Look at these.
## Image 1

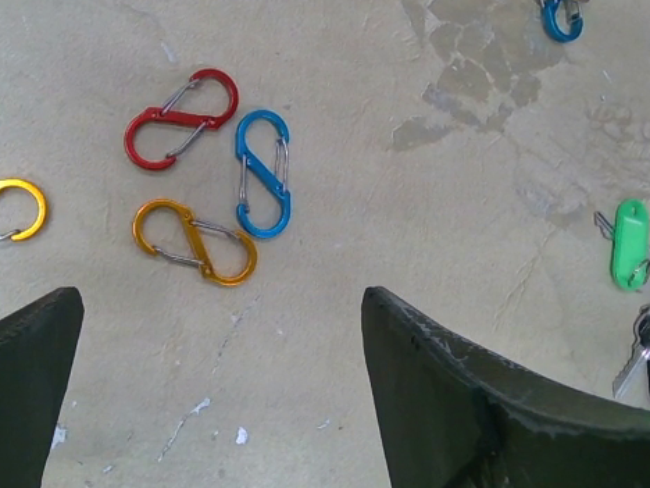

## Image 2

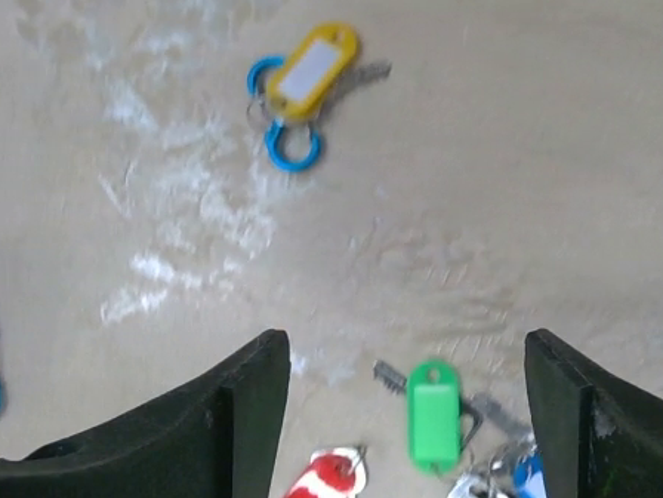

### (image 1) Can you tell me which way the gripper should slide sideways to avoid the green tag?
Left.

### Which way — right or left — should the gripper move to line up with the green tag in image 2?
Right.

